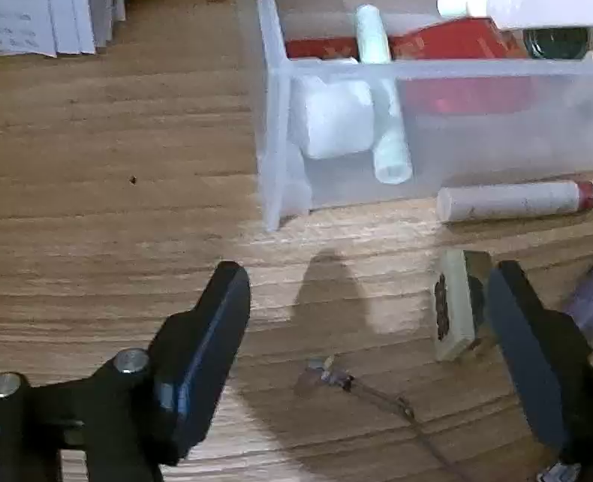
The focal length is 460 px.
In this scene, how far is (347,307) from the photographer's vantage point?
0.549 ft

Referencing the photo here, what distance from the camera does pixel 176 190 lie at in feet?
0.624

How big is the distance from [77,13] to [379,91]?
178 millimetres

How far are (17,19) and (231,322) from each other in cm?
22.3

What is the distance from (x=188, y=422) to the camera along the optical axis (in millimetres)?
77

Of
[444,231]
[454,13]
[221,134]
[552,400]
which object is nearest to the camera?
[552,400]

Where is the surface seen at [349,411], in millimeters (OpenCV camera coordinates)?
(16, 58, 147)

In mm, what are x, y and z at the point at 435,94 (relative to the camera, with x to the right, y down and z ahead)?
(44, -46, 135)

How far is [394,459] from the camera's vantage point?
13.8 centimetres

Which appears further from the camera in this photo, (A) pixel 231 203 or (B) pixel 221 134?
(B) pixel 221 134

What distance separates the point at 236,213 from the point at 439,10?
0.197 meters

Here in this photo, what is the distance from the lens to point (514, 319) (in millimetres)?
93

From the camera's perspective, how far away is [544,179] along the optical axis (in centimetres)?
20.6

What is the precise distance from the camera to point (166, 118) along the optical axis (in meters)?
0.211

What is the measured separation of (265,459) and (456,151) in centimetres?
13.1

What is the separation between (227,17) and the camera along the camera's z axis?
259 mm

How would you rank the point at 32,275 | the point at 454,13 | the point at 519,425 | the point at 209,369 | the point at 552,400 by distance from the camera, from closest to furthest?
the point at 552,400 → the point at 209,369 → the point at 519,425 → the point at 32,275 → the point at 454,13

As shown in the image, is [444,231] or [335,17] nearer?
[444,231]

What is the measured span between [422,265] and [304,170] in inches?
2.41

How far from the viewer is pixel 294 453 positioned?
0.139 m

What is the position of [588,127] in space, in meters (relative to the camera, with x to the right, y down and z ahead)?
(0.130, -0.047, 0.172)

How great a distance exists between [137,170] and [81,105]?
0.190ft

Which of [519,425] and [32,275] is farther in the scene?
[32,275]
